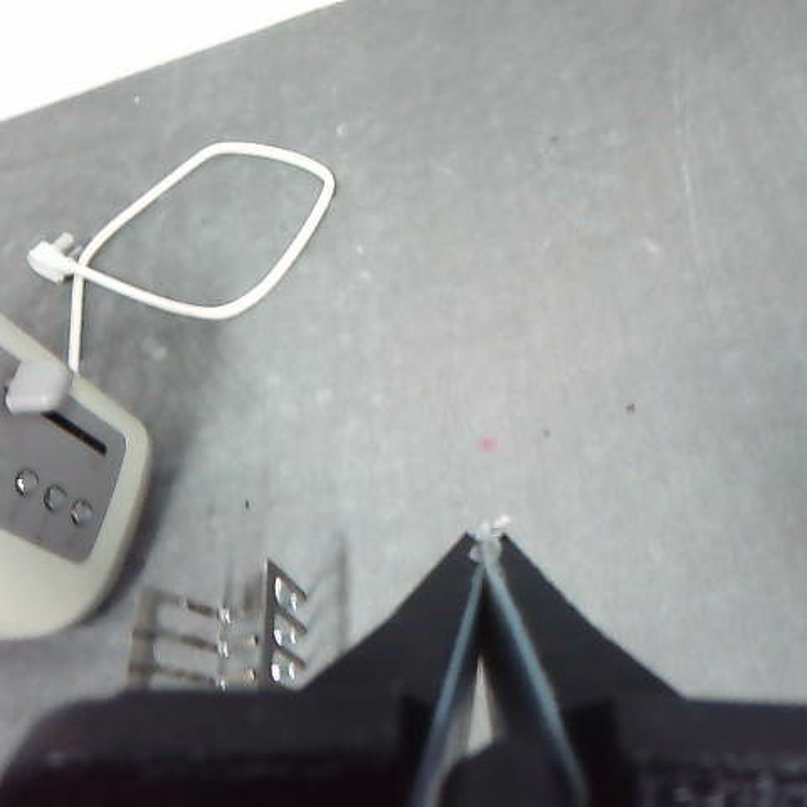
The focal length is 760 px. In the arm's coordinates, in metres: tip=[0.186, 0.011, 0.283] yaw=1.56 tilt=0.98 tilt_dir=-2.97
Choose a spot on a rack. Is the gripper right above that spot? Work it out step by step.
Rack: pixel (239, 632)
Going straight down, the gripper lands at: (639, 771)
Offset right in the image: about -0.220 m
Offset up in the image: about 0.076 m
Image right, in the arm's axes = (cos(yaw), sin(yaw)) = (cos(1.56), sin(1.56)) = (0.011, 1.000)
Image up, in the arm's axes = (-sin(yaw), cos(yaw)) = (-1.000, 0.011)
Move = offset right * image right + offset up * image up = -0.220 * (0.011, 1.000) + 0.076 * (-1.000, 0.011) = (-0.078, -0.219) m
New position = tip + move = (0.186, 0.011) + (-0.078, -0.219) = (0.108, -0.208) m
Distance to move = sqrt((-0.078)^2 + (-0.219)^2) = 0.232 m
Lined up (within 0.02 m)? 0.232 >= 0.02, so no
